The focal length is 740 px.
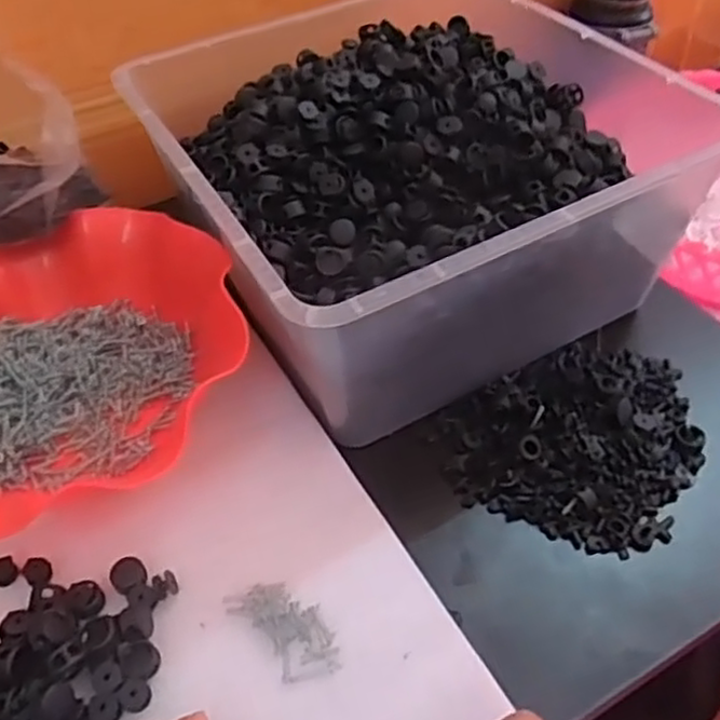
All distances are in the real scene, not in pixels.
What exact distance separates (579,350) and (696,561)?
0.501 ft

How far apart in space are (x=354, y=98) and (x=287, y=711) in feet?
1.203

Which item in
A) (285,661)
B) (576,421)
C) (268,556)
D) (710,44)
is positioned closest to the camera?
(285,661)

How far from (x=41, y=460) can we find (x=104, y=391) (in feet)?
0.178

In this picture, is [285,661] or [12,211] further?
[12,211]

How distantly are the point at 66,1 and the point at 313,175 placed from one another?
0.734 ft

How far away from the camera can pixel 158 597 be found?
0.377 metres

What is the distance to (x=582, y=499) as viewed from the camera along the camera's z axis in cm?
40.0

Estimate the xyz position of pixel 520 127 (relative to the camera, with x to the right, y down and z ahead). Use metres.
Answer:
(0.101, -0.146, 0.461)

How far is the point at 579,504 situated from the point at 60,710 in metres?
0.270

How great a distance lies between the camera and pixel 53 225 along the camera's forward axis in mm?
492

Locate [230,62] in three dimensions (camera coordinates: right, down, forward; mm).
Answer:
(-94, -216, 532)

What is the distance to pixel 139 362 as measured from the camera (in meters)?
0.473

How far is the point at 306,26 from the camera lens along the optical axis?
1.789ft

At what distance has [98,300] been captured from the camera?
1.663ft

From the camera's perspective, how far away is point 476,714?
13.16 inches

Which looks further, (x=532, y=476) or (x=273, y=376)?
(x=273, y=376)

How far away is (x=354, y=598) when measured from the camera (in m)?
0.374

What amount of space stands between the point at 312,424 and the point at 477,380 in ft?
0.347

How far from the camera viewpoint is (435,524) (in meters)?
0.414

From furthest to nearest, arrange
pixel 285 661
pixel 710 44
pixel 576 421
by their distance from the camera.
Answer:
pixel 710 44 > pixel 576 421 > pixel 285 661

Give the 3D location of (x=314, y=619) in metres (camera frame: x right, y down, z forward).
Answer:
(-0.022, 0.125, 0.362)
